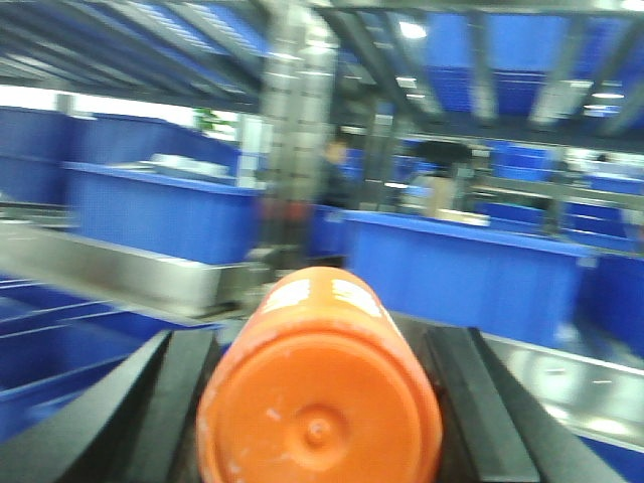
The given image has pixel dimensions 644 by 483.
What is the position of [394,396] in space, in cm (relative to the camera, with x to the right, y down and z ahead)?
(1.4, 3.1, 8.7)

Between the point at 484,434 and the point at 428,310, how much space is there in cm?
72.7

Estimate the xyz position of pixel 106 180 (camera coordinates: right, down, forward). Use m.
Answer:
(-0.425, -0.082, 1.030)

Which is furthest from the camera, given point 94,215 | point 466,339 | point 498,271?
point 94,215

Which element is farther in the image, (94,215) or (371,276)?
(94,215)

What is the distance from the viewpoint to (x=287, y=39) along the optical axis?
85.6 centimetres

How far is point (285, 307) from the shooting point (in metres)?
0.101

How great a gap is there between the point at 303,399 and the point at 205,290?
0.827 metres

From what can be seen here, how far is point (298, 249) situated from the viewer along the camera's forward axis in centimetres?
97.1

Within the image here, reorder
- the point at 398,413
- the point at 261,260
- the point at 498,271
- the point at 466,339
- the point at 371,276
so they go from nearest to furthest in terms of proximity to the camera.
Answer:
the point at 398,413
the point at 466,339
the point at 498,271
the point at 371,276
the point at 261,260

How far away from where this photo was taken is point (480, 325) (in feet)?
2.469

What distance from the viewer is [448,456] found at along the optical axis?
0.281 ft

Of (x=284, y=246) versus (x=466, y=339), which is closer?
(x=466, y=339)

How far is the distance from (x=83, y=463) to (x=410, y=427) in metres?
0.052

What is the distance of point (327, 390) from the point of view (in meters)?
0.087

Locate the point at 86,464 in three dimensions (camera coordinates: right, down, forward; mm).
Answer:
(-32, 34, 70)

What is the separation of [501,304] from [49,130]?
1167 millimetres

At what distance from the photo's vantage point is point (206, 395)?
91mm

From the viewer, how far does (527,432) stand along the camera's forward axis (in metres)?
0.080

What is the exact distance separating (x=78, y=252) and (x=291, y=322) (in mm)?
1009

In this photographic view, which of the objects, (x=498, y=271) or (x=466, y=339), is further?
(x=498, y=271)

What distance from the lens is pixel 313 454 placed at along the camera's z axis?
0.284ft

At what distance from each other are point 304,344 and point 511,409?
3.8 centimetres
